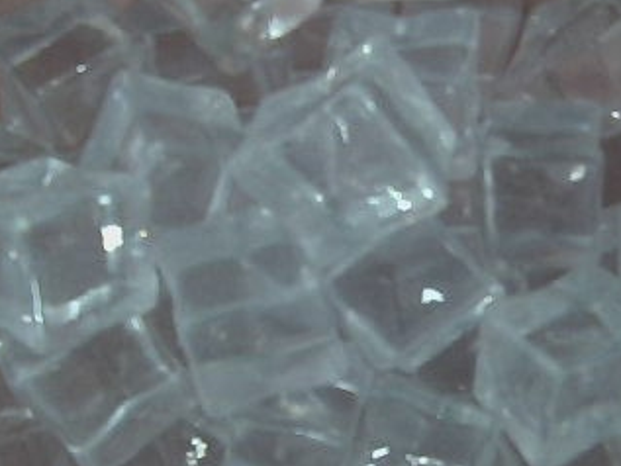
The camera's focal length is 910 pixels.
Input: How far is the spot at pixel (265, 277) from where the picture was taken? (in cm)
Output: about 13.9 cm
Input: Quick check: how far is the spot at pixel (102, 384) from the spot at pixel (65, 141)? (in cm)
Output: about 4.0 cm
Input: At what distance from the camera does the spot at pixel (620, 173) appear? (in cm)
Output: about 15.8 cm
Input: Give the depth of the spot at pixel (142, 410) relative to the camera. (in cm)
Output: about 14.2 cm
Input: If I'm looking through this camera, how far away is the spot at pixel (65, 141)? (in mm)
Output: about 151 mm
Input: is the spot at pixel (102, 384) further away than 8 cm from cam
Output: yes
